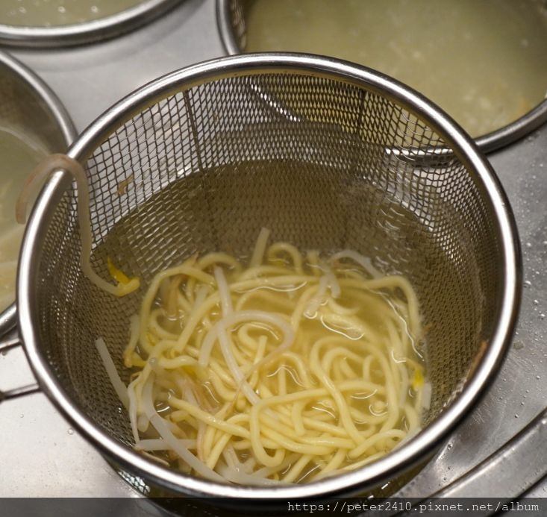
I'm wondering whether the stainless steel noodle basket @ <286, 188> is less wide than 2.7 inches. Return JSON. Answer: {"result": false}
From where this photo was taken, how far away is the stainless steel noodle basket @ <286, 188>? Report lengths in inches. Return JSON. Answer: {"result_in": 12.4}
